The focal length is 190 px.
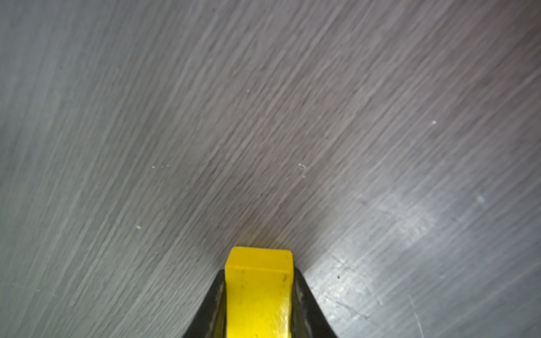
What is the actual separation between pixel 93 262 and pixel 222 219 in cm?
9.2

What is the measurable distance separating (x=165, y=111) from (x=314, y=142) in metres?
0.073

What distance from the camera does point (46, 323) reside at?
0.135m

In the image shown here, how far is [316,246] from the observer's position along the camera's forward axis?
93 mm

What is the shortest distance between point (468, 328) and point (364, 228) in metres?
0.066

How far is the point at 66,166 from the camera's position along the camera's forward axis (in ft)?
0.354

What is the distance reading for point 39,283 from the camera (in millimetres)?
129

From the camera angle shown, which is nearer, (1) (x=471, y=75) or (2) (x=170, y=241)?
(1) (x=471, y=75)

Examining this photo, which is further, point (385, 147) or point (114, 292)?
point (114, 292)

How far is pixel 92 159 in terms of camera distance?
10.4 cm

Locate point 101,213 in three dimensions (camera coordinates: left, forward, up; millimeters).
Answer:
(93, 110, -23)

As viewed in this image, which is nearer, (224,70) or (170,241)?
(224,70)

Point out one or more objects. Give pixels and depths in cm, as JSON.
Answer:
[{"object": "small yellow rectangular brick", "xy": [258, 293], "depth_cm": 8.1}]

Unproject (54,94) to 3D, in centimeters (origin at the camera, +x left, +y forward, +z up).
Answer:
(11.1, 10.1, 3.8)

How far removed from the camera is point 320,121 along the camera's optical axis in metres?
0.083

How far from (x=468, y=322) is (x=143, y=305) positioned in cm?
17.3

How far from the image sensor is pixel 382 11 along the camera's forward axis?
0.238 feet

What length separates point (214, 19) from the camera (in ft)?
0.270
